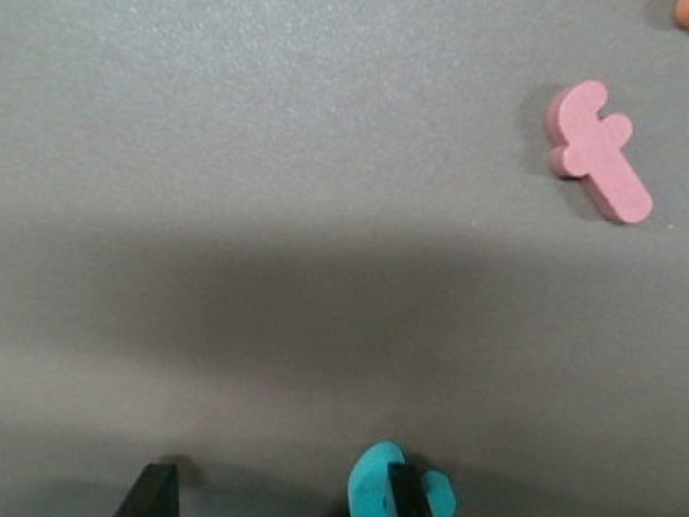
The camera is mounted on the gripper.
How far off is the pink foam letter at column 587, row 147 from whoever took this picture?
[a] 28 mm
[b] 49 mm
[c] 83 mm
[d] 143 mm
[d] 143 mm
